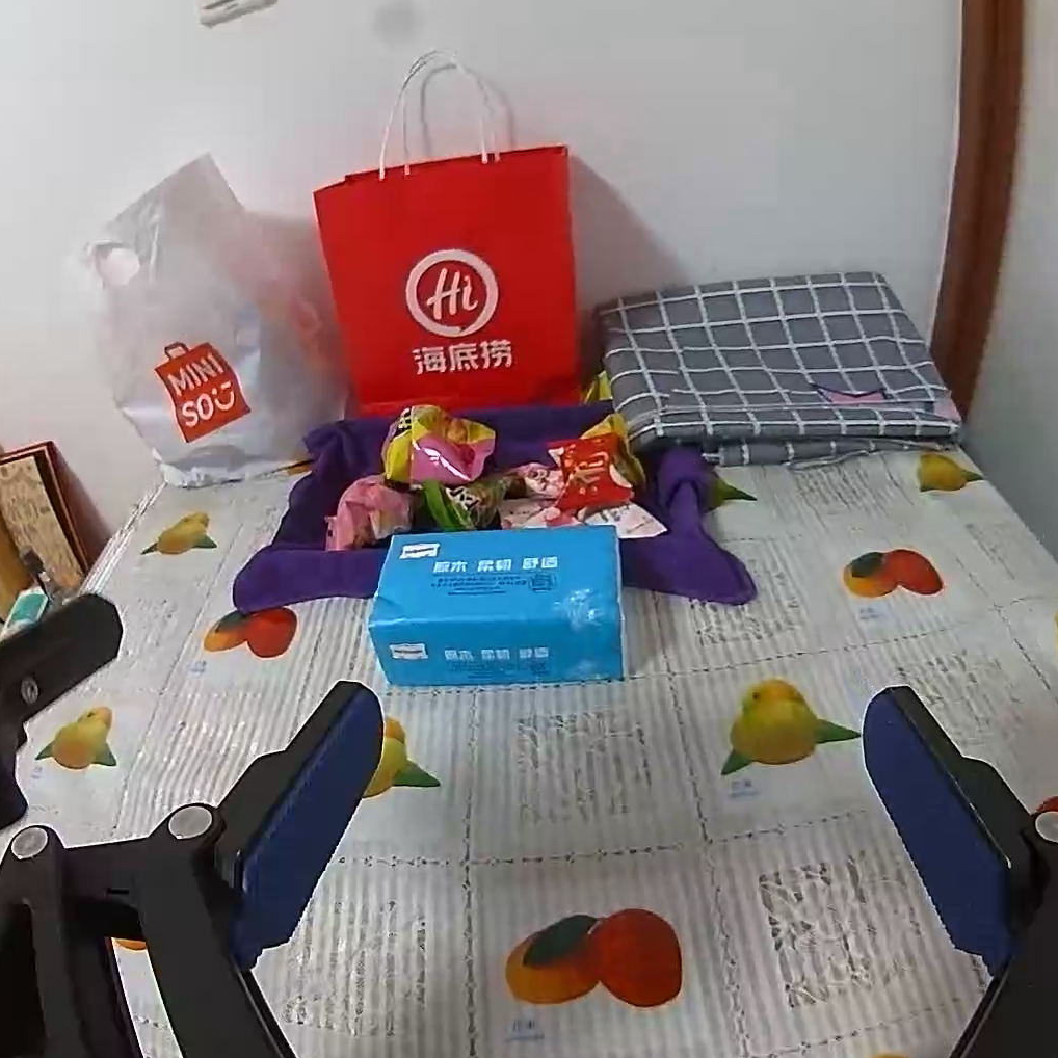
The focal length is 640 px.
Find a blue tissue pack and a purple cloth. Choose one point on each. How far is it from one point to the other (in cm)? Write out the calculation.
Blue tissue pack: pixel (486, 606), depth ≈ 36.4 cm
Purple cloth: pixel (683, 559), depth ≈ 44.0 cm
Difference across the image ≈ 12.2 cm
Depth difference = 44.0 - 36.4 = 7.6 cm
Total distance = √(difference across the image² + depth difference²) = √(12.2² + 7.6²) = 14.4 cm
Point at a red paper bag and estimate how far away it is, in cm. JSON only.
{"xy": [452, 268], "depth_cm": 52.3}
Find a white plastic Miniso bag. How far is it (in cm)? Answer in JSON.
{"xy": [215, 329], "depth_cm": 47.8}
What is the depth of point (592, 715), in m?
0.37
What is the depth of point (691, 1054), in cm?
20.7
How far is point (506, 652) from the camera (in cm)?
37.1
